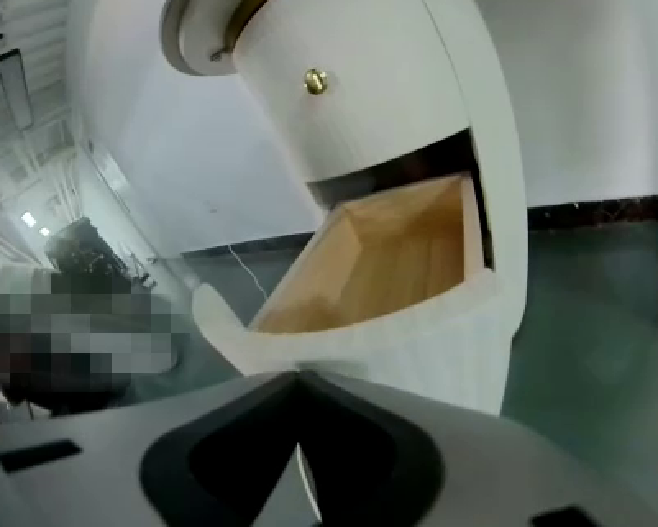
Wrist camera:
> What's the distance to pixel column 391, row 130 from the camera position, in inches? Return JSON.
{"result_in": 9.6}
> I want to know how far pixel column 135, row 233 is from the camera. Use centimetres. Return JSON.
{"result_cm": 304.6}
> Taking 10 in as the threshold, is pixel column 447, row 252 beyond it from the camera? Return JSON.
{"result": true}
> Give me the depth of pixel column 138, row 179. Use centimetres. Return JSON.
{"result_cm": 182.9}
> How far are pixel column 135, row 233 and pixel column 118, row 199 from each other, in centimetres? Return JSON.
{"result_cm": 69.9}
